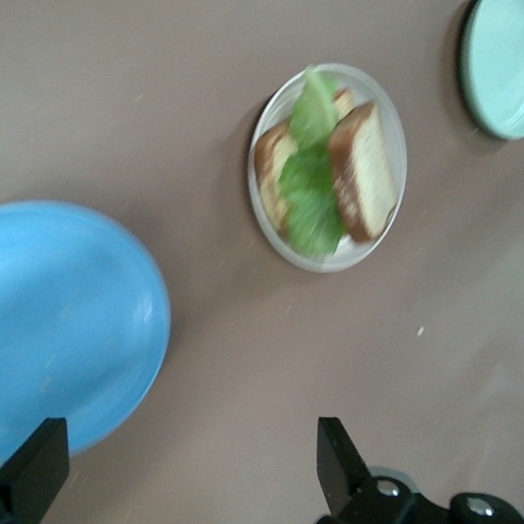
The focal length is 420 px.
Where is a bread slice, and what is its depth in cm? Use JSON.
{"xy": [364, 185], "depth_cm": 34.1}
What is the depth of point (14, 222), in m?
0.310
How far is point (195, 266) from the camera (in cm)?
39.9
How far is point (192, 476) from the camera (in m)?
0.428
